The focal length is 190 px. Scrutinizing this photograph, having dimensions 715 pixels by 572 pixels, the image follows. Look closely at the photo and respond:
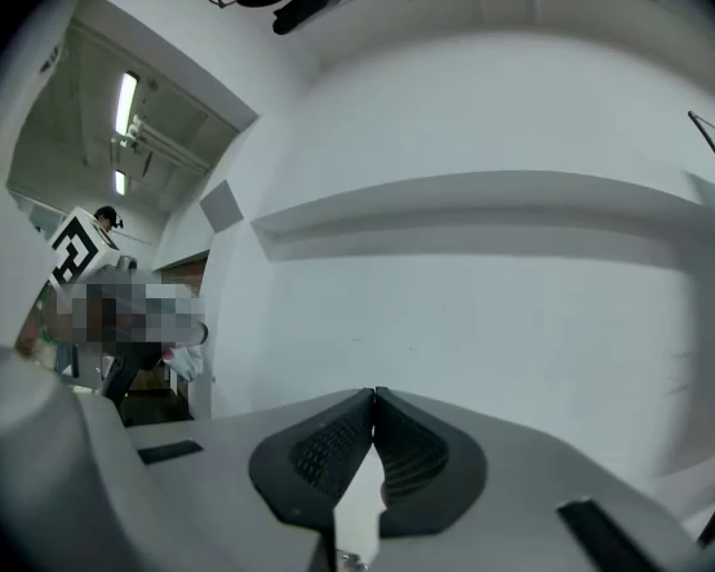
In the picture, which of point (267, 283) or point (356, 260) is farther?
point (267, 283)

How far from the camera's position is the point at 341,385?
0.61 metres

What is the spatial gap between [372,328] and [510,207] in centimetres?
57.4

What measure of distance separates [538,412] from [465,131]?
794 millimetres

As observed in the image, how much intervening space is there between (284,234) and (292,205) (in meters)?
0.30

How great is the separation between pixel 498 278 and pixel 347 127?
2.690 feet

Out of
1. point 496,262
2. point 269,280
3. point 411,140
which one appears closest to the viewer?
point 496,262

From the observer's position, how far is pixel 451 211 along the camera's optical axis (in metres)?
0.56

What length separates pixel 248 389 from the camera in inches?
33.55

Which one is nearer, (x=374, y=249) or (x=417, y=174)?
(x=417, y=174)

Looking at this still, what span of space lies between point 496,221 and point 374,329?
1.646 ft

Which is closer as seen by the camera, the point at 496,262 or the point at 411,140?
the point at 496,262

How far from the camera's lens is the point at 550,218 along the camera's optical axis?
1.272 ft

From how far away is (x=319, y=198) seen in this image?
2.112 ft

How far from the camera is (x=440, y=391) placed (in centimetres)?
45.1

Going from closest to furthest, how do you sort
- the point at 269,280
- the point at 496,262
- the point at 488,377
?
the point at 488,377, the point at 496,262, the point at 269,280

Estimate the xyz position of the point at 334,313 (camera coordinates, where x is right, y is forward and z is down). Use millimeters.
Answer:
(-82, 696, 97)

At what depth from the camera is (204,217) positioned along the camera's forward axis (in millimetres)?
1543

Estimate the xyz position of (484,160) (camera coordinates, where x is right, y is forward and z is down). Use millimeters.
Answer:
(310, 379, -321)

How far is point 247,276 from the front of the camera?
88.2 centimetres

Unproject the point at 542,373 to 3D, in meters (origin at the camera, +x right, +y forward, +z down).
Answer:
(0.450, 0.327, 0.217)

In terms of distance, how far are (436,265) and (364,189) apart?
0.32 m

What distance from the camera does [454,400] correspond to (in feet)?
1.40
